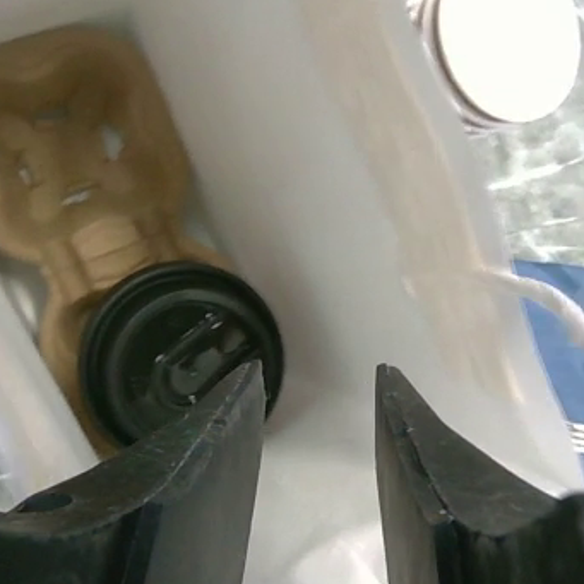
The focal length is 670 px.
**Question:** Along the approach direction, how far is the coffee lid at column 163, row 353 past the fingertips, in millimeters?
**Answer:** Around 75 mm to go.

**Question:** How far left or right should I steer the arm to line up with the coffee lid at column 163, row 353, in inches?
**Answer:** I'd say 2.6 in to the left.

